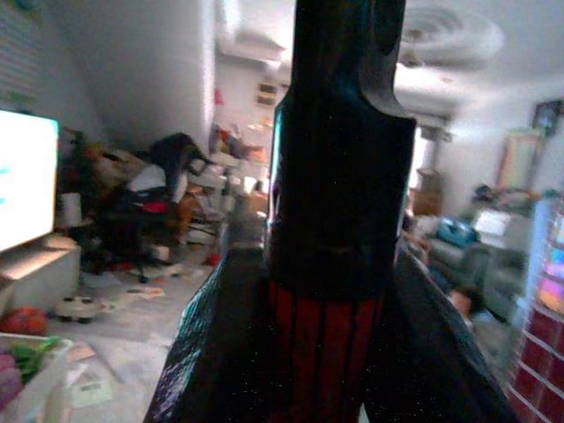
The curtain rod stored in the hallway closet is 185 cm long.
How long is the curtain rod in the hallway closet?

The curtain rod is 185 cm long.

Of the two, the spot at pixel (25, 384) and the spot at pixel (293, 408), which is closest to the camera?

the spot at pixel (293, 408)

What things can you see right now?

I can see a dark upright object with a red section, a bright screen, a chair, grey seating, a ceiling fan and clutter on the floor.

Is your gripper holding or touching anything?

A dark object with a red part is right in front of the camera, but I can't tell whether it's being held or is part of the gripper.

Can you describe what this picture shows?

A dark, glossy upright object with a red lower part stands close to the camera, in front of a blurry, cluttered room with a bright screen on the left and grey seating on the right.

